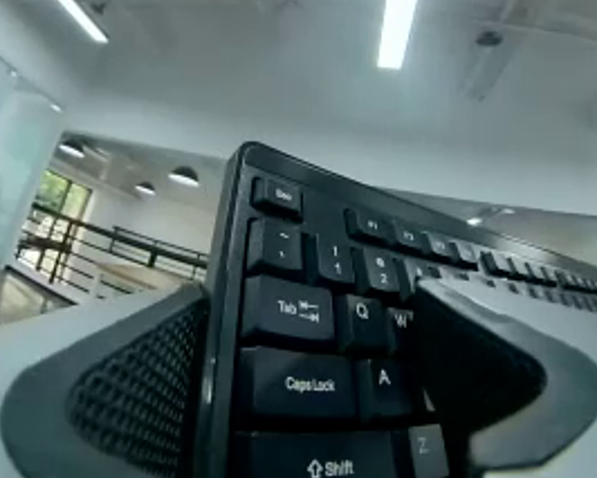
camera to the surface at 147,279 distance pls
(in meters) Number only.
2.72
Is the surface at 389,23 nearer to the camera than the surface at 277,90, or the other way round?
surface at 389,23
Give me the depth of the surface at 23,93. (in meters) Number only.
3.28
camera to the surface at 185,144 distance pls
(in meters) Number only.
3.71
From this vantage point, how far off is the surface at 566,81, in meters? Number only.
2.85
